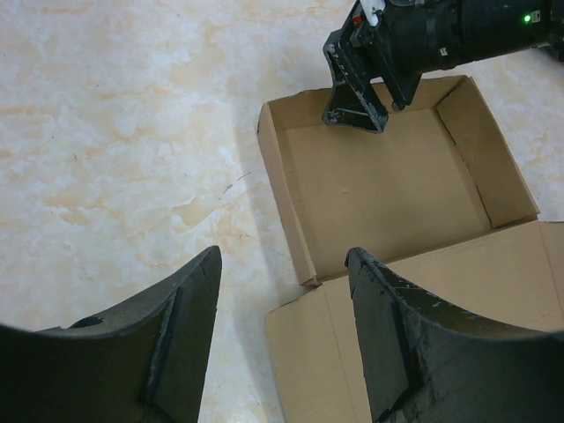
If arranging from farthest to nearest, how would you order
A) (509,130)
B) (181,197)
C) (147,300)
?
(509,130) > (181,197) > (147,300)

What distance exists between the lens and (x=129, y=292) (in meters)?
0.325

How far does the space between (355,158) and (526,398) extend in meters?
0.385

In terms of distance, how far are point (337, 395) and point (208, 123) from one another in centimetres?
30.8

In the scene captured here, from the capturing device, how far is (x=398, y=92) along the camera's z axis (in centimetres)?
29.9

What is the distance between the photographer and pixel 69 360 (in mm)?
48

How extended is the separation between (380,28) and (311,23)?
0.240 meters

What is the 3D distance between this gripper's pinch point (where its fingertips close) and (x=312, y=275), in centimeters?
15.4

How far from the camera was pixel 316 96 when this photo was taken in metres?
0.370

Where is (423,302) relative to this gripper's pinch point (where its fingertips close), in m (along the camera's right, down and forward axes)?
(0.034, 0.004, -0.062)

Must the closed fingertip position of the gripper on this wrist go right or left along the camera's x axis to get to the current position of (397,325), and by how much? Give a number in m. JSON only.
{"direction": "right", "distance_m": 0.027}

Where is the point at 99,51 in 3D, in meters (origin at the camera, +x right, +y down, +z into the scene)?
(-0.221, -0.189, 0.402)

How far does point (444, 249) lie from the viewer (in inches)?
13.05

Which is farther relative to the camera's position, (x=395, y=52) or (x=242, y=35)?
(x=242, y=35)

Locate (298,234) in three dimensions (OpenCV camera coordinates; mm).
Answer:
(11, 21, 311)

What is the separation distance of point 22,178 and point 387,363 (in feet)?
1.280

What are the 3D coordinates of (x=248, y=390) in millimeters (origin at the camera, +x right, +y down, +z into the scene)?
(-36, 165, 316)

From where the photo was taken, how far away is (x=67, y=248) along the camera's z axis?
12.89 inches

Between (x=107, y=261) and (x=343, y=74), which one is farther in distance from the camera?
(x=107, y=261)

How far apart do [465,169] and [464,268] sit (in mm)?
164

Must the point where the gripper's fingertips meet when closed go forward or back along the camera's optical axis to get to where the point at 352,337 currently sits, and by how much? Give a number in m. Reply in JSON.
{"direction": "forward", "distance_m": 0.146}

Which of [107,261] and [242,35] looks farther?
[242,35]

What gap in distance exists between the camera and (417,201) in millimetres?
412

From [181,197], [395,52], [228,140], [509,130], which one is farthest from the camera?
[509,130]

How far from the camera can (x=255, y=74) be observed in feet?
1.412

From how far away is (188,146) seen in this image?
1.257 feet

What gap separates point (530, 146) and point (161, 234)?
1.624 ft
